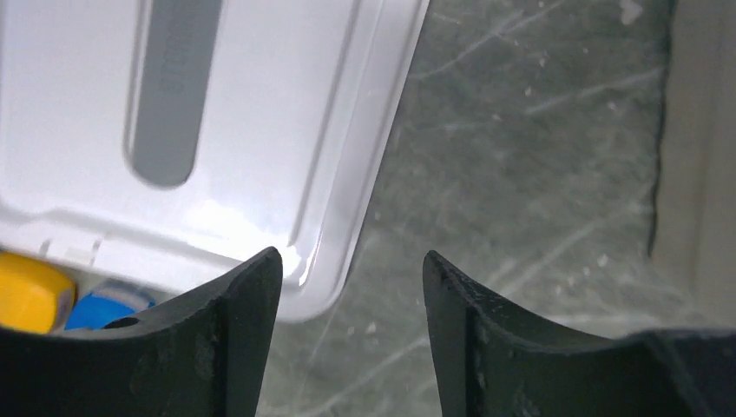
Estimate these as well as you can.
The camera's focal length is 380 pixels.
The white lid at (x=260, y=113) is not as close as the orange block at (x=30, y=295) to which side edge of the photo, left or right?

left

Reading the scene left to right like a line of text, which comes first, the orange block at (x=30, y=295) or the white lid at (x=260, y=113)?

the orange block

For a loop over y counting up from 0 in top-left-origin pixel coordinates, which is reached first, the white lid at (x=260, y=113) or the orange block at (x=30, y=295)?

the white lid

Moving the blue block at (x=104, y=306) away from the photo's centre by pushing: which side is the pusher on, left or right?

right

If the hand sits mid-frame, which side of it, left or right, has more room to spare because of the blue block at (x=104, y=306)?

right

